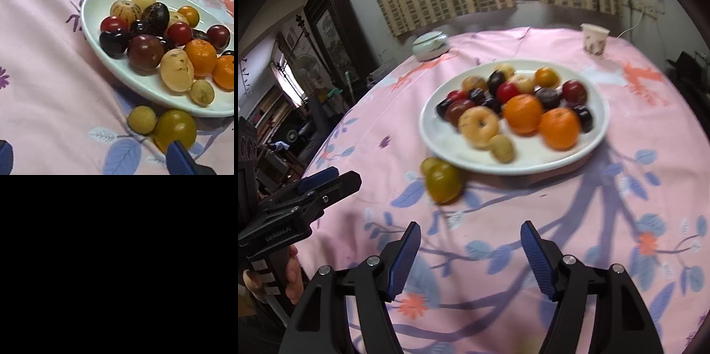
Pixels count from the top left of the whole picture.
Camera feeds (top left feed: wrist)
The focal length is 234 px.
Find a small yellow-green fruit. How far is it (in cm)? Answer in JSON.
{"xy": [141, 119], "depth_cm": 19.6}
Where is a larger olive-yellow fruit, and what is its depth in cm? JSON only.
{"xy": [175, 129], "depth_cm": 18.2}
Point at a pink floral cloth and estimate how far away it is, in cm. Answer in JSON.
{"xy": [12, 28], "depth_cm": 27.4}
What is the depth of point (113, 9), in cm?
28.7
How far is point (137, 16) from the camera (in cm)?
28.4
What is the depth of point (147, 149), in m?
0.198
